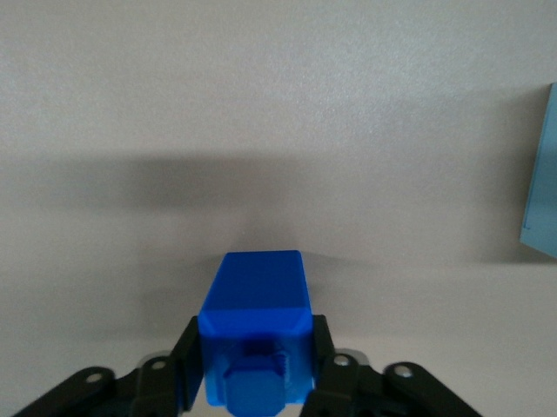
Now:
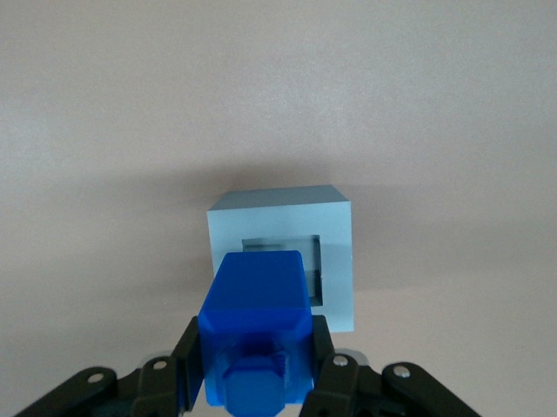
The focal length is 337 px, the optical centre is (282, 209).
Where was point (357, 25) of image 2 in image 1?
out of view
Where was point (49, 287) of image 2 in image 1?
[237, 212]
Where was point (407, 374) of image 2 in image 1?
on the gripper
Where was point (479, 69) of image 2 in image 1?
out of view
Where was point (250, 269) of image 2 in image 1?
moved
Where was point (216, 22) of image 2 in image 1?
out of view
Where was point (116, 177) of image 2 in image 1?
[390, 41]
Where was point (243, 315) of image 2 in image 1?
moved
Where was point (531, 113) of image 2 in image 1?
out of view
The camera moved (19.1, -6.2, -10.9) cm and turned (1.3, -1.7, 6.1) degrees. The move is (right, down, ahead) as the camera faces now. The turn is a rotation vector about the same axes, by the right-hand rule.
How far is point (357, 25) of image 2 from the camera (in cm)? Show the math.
In image 1: out of view, so can't triangulate
Estimated depth ≈ 25.8 cm
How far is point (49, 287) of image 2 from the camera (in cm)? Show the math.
In image 1: (237, 212)
Lens distortion: small
With the camera's turn undone = (237, 212) rotated by (-1.3, 1.7, -6.1) degrees = (248, 224)
Disparity in x = 248 - 49 = 199 px
Pixels from centre = 248 - 282 = -34 px
Depth = (focal length * move right - pixels from centre * move ahead) / disparity = (337 * 19.1 - (-34) * (-10.9)) / 199 = (6436.7 - 370.6) / 199 = 6066.1 / 199 = 30.5 cm
